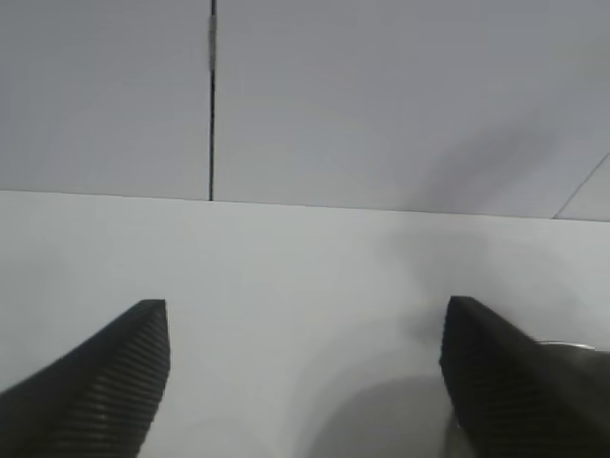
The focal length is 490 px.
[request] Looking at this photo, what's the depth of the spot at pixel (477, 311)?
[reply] Approximately 109 mm.
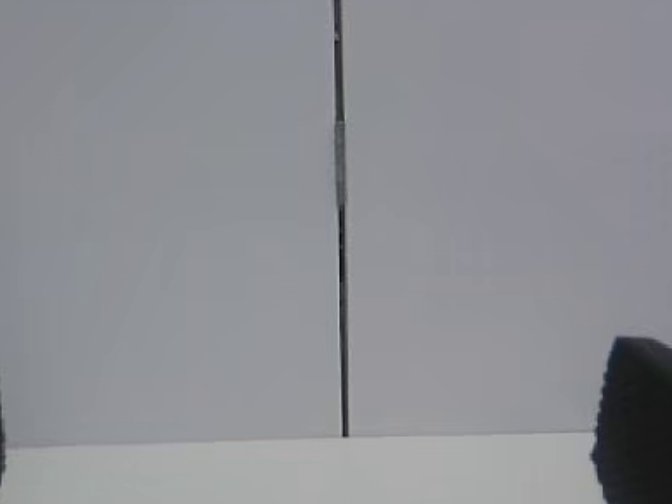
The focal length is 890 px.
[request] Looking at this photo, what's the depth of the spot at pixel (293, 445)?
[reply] Approximately 508 mm.
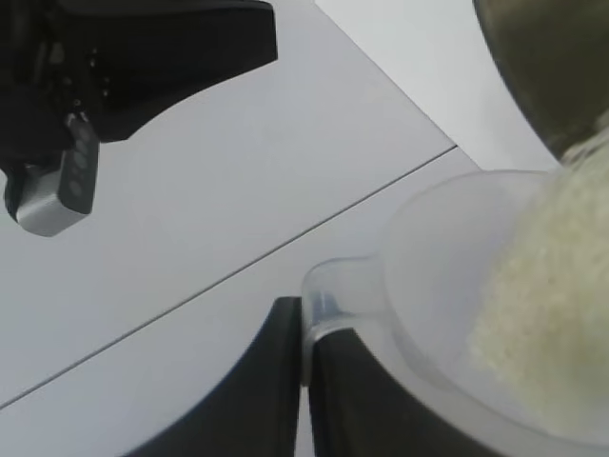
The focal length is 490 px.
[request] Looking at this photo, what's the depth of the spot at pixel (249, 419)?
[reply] Approximately 70 mm.
